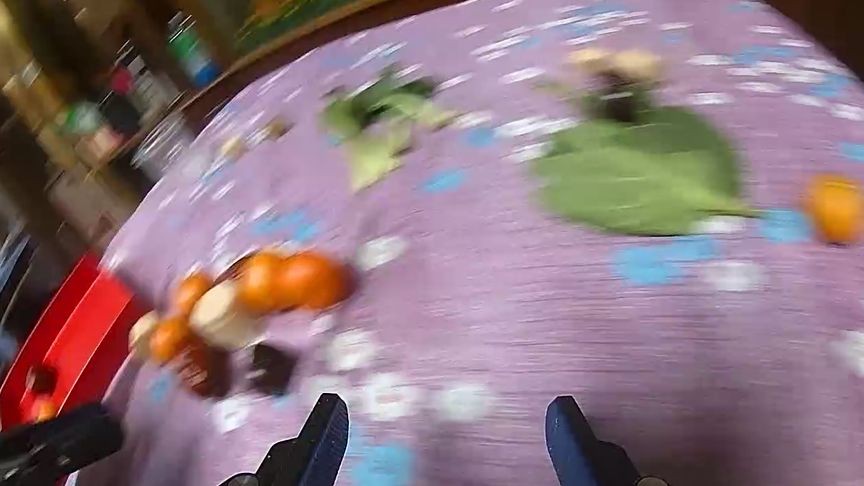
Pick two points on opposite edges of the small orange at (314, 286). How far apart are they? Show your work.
True span ≈ 2.9 cm
Edges: (312, 308), (318, 254)
Apparent span = √((318 − 312)² + (308 − 254)²) = 54 px
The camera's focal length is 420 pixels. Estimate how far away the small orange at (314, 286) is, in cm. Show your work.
Depth = focal length × true span / apparent span = 420 × 2.9 / 54 = 22.6 cm
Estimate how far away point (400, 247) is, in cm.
23.6
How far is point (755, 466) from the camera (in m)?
0.108
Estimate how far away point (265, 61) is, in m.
1.239
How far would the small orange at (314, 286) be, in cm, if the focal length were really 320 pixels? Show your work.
Depth = focal length × true span / apparent span = 320 × 2.9 / 54 = 17.2 cm
